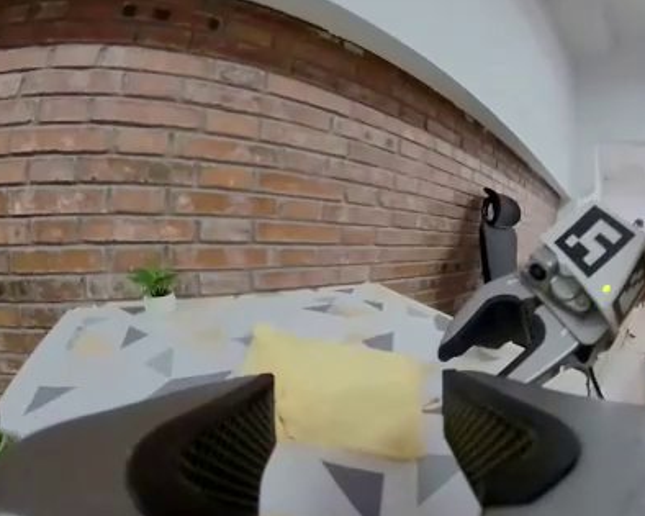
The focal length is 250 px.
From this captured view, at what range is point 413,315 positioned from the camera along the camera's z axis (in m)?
0.536

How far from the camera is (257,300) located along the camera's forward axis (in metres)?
0.562

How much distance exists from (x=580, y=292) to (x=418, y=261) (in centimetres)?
73.9

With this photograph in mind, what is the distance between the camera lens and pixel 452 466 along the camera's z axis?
17.2 centimetres

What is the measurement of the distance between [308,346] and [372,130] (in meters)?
0.602

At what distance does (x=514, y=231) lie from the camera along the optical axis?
3.408 feet

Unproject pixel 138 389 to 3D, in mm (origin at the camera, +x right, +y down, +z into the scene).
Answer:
(-227, 157, 247)

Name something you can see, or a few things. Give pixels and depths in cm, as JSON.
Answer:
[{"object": "towel", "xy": [333, 393], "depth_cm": 28.5}]

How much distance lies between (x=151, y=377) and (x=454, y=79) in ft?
3.212

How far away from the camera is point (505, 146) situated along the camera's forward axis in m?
1.038

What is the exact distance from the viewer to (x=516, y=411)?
0.045m

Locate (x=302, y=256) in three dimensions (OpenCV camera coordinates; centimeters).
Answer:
(-5.3, -0.4, 63.6)

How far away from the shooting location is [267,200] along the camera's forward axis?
1.855ft

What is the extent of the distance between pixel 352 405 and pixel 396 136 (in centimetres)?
73.3

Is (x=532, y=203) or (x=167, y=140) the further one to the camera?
(x=532, y=203)

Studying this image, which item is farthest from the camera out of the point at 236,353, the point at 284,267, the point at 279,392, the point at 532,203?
the point at 532,203

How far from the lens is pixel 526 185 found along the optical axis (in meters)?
1.264
